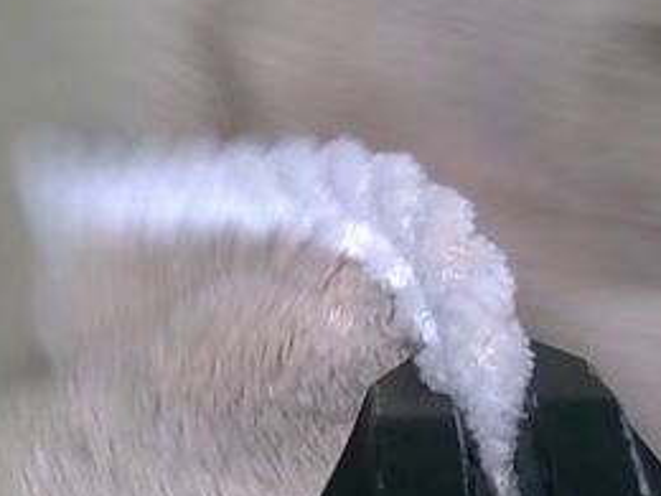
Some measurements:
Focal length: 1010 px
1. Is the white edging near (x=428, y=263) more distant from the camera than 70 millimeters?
Yes.
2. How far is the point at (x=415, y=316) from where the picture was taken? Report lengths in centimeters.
Approx. 8.8 centimeters.
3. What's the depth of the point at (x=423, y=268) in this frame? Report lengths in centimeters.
Approx. 9.1 centimeters.
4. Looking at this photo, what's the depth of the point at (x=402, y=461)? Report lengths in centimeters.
Approx. 7.1 centimeters.
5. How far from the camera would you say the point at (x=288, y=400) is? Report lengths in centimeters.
Approx. 9.9 centimeters.
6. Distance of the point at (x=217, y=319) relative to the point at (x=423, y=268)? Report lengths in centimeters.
Approx. 2.6 centimeters.
